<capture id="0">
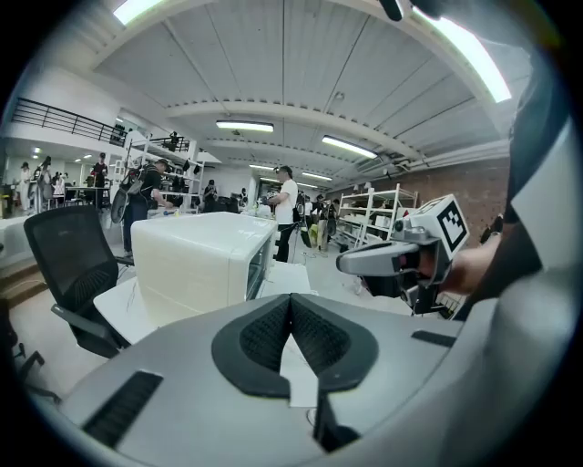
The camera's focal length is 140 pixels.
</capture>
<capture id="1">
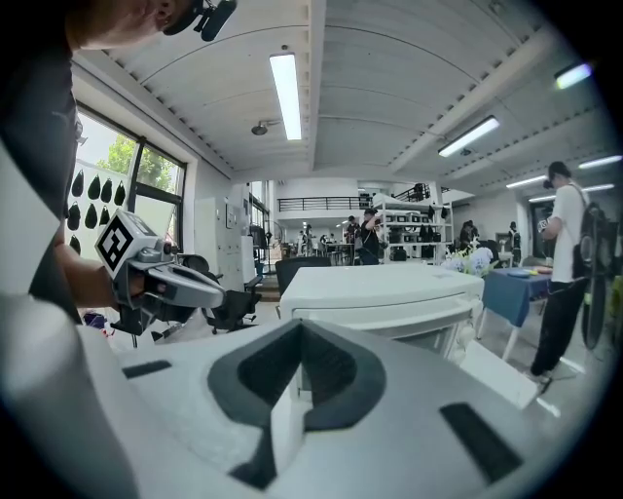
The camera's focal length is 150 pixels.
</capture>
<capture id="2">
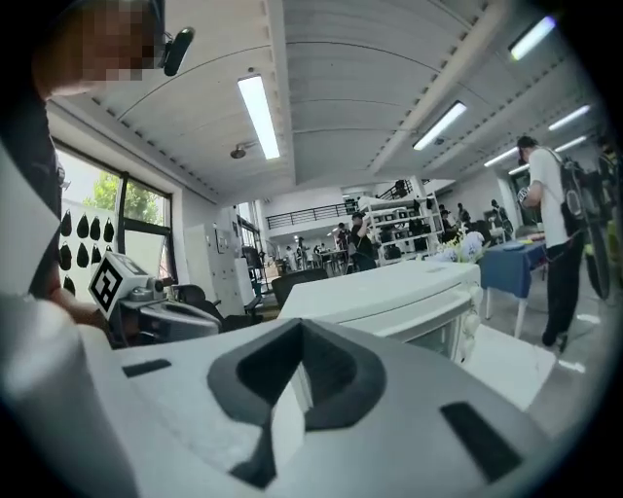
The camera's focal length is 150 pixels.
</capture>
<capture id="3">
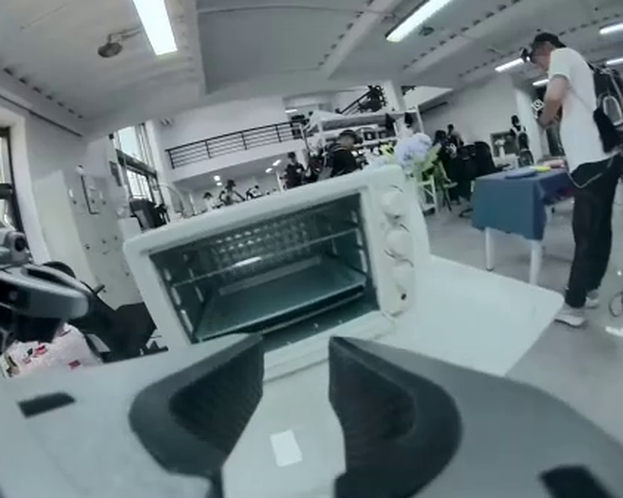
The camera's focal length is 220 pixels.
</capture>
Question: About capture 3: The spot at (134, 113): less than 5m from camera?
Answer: yep

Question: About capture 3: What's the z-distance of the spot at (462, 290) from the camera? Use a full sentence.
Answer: Relative to the camera, the spot at (462, 290) sits at a depth of 0.41m.

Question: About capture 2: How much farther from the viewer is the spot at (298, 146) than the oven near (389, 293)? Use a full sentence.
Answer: Along the optical axis, the spot at (298, 146) is offset behind the oven near (389, 293) by 1.96m.

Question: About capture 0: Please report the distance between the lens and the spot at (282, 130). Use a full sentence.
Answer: The spot at (282, 130) sits 2.86m from the camera.

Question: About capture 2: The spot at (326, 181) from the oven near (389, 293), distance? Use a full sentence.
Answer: As the crow flies, the spot at (326, 181) to the oven near (389, 293) is 3.41m.

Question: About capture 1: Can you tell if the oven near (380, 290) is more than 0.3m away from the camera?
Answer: nope

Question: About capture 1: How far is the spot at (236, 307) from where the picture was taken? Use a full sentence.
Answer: From where the picture was taken, the spot at (236, 307) is about 1.26m away.

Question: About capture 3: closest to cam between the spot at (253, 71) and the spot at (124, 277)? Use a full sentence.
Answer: Between the spot at (253, 71) and the spot at (124, 277), the one more in the foreground is the spot at (124, 277).

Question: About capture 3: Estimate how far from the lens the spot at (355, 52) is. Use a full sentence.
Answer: The camera sees the spot at (355, 52) at a depth of 2.53m.

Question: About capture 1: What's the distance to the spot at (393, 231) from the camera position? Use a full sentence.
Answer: The range from the camera to the spot at (393, 231) is 2.77m.

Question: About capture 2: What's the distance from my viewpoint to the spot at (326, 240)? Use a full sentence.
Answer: Measured from the camera, the spot at (326, 240) is 4.03m away.

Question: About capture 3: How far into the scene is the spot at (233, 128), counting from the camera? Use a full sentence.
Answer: The camera sees the spot at (233, 128) at a depth of 3.52m.

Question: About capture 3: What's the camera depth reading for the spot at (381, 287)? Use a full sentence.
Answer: The spot at (381, 287) sits 0.36m from the camera.

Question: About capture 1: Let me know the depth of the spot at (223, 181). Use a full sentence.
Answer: Along the camera's viewing axis, the spot at (223, 181) is 2.80m out.

